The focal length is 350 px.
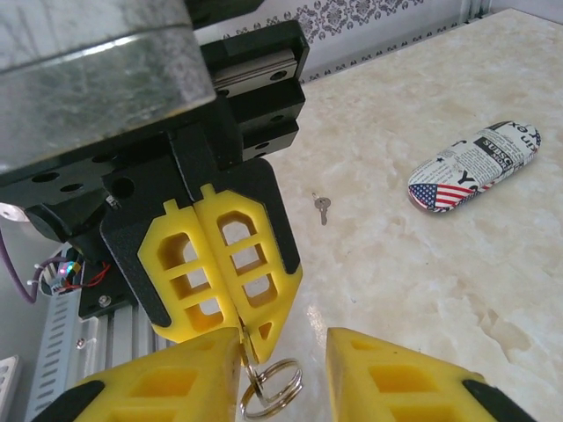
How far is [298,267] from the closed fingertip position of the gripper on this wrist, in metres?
0.027

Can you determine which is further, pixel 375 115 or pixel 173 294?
pixel 375 115

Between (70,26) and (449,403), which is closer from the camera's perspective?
(70,26)

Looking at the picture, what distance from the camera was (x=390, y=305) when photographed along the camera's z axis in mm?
328

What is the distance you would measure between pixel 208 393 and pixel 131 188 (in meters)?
0.063

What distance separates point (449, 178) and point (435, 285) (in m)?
0.120

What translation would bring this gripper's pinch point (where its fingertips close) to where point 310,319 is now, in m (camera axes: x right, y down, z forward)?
(0.028, 0.067, 0.244)

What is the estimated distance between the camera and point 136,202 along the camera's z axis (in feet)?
0.320

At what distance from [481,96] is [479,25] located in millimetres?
240

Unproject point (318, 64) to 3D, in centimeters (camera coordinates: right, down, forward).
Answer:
(7.5, -30.9, 71.0)

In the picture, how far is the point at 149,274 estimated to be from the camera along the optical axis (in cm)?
10.1

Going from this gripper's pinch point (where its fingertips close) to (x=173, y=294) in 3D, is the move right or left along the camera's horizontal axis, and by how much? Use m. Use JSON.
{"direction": "left", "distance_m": 0.033}

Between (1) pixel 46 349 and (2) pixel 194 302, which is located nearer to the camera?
(2) pixel 194 302

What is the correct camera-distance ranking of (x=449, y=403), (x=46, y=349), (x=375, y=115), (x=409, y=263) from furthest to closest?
(x=375, y=115), (x=46, y=349), (x=409, y=263), (x=449, y=403)

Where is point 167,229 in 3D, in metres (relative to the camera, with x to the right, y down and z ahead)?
(-0.033, 0.004, 0.099)

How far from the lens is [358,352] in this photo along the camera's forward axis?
0.247 feet

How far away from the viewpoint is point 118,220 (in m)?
0.097

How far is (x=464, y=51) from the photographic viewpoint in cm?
59.2

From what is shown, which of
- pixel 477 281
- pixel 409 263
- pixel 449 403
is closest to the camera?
pixel 449 403

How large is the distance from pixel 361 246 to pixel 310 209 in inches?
3.31

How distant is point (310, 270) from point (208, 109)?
0.295 meters

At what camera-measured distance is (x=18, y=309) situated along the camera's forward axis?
43.6cm

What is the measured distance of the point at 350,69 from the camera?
64.2 cm

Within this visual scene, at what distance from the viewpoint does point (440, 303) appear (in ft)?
1.042

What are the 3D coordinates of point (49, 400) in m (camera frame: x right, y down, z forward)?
(-0.233, 0.187, 0.344)

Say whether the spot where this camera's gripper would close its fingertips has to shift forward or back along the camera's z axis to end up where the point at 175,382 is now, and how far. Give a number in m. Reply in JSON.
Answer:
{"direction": "back", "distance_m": 0.021}

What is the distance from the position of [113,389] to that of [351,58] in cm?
77.2
